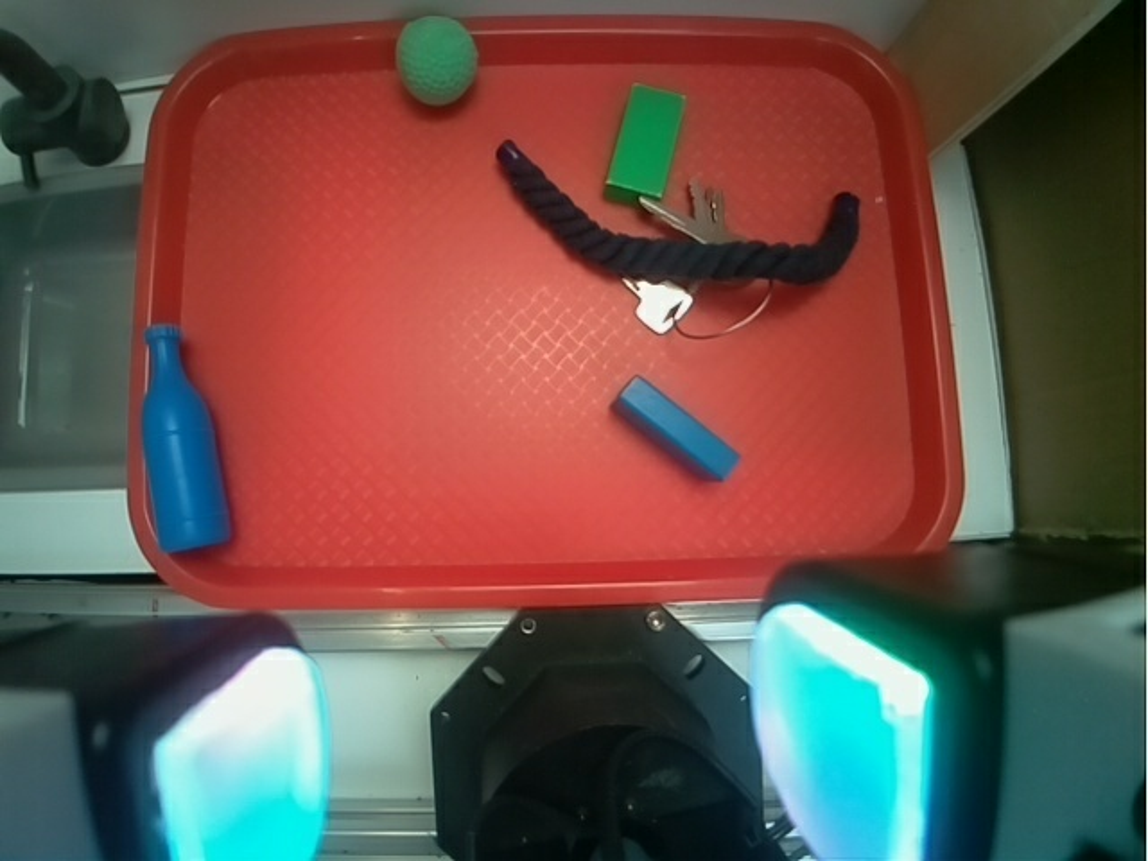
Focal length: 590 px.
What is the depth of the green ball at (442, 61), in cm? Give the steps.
True size ~ 4.2 cm
Edges: (397, 61), (478, 61)
Size in the image = 478 - 397 = 81 px
Depth = focal length * true size / size in the image = 590 * 4.2 / 81 = 30.6 cm
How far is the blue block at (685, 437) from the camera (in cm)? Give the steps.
True size ~ 6.5 cm
Edges: (623, 389), (729, 472)
Size in the image = sqrt((729 - 623)**2 + (472 - 389)**2) = 135 px
Depth = focal length * true size / size in the image = 590 * 6.5 / 135 = 28.4 cm
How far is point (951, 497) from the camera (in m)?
0.28
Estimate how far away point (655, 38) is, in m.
0.31
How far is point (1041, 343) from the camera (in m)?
0.28
